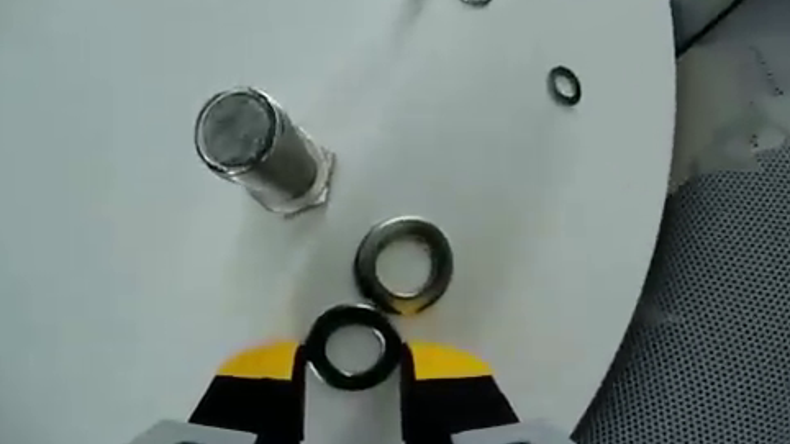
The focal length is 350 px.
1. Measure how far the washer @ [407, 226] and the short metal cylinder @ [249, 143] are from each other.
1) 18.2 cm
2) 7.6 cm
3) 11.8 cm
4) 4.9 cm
2
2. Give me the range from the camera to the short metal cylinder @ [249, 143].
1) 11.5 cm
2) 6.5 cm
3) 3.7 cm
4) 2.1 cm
2
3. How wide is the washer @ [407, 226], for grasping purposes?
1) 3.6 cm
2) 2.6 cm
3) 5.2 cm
1
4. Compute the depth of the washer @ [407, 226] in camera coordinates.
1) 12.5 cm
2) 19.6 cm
1
